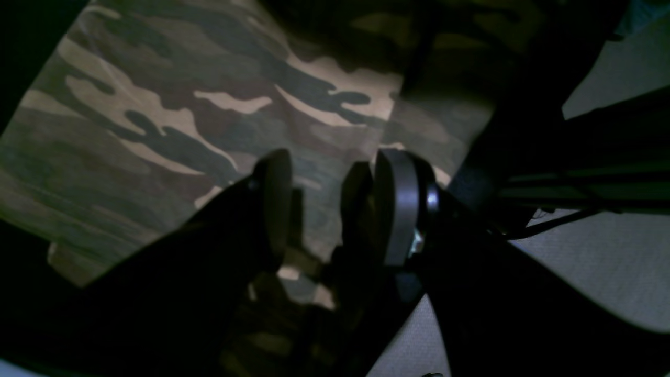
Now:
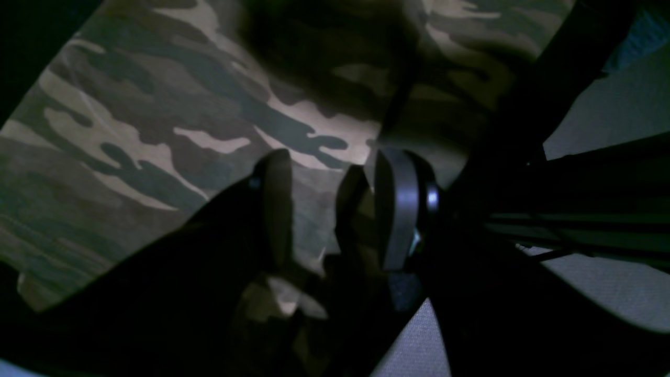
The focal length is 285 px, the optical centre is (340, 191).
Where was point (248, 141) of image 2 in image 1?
[269, 100]
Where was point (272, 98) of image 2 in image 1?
[290, 56]
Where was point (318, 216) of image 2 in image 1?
[344, 174]
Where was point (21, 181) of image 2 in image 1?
[51, 152]
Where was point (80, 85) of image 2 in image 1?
[99, 53]
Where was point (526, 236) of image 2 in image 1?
[549, 198]
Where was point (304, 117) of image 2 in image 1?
[324, 74]
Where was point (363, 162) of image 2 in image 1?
[387, 116]
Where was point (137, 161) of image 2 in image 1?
[161, 127]
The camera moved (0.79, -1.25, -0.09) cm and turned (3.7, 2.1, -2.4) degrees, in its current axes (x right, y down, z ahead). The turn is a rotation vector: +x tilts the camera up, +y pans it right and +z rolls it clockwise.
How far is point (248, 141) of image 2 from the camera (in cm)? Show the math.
Same point in image 1: (269, 100)
Lens distortion: small
Corrected for the turn = (269, 100) rotated by (-3.7, -2.1, 2.4) degrees = (263, 116)
Shift in y = 116 - 141 = -25 px
Pixels from centre = 116 - 191 = -75 px
Depth = (focal length * move down - pixels from centre * move ahead) / shift = (285 * (-1.25) - (-75) * (-0.09)) / (-25) = (-356.25 - 6.75) / (-25) = -363 / (-25) = 14.5 cm
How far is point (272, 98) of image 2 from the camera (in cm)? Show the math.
Same point in image 1: (290, 56)
Lens distortion: small
Corrected for the turn = (290, 56) rotated by (-3.7, -2.1, 2.4) degrees = (286, 75)
Shift in y = 75 - 98 = -23 px
Pixels from centre = 75 - 191 = -116 px
Depth = (focal length * move down - pixels from centre * move ahead) / shift = (285 * (-1.25) - (-116) * (-0.09)) / (-23) = (-356.25 - 10.44) / (-23) = -366.69 / (-23) = 15.9 cm
